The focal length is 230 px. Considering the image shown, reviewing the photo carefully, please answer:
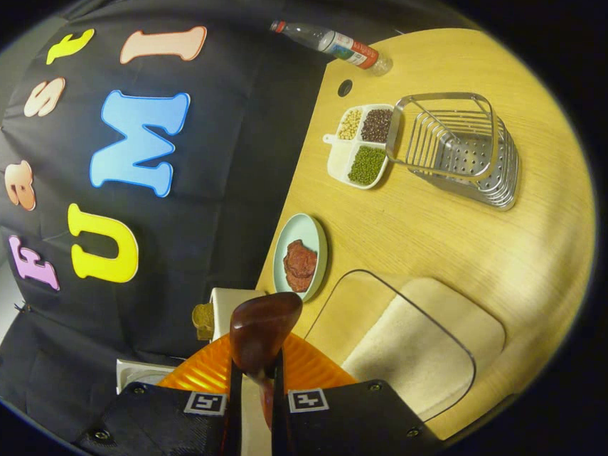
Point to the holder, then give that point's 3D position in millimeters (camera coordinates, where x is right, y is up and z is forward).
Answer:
(224, 311), at (-169, -211, 456)

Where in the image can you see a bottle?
(331, 43)

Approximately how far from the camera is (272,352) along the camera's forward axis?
9.0 centimetres

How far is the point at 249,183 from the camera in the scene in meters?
0.627

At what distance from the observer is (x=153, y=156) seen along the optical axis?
1.668ft

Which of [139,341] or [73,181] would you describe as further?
[139,341]

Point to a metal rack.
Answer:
[458,148]

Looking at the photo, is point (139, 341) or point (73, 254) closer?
point (73, 254)

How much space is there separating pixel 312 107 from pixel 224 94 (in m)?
0.251

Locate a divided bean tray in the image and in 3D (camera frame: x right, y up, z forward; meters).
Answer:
(357, 141), at (0.093, 0.158, 0.345)

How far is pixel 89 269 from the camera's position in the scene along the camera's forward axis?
0.542 m

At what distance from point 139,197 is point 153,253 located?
0.214 m

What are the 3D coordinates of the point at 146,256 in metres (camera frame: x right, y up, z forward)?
(-0.499, -0.105, 0.608)

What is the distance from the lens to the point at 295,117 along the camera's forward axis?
0.583 meters

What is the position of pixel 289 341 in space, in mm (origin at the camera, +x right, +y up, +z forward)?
(-5, -74, 119)

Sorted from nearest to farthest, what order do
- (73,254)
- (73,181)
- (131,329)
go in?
(73,181), (73,254), (131,329)

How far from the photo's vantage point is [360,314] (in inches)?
11.65

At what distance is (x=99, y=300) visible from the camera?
1.924 feet

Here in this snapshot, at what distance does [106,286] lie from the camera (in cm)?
58.4

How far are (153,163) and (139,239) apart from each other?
0.903ft

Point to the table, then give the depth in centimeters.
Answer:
(436, 244), 22.2 centimeters

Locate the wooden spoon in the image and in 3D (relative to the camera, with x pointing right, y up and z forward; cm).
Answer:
(261, 329), at (-1.5, -4.6, 8.2)

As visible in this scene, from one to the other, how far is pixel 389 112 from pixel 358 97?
4.44 inches
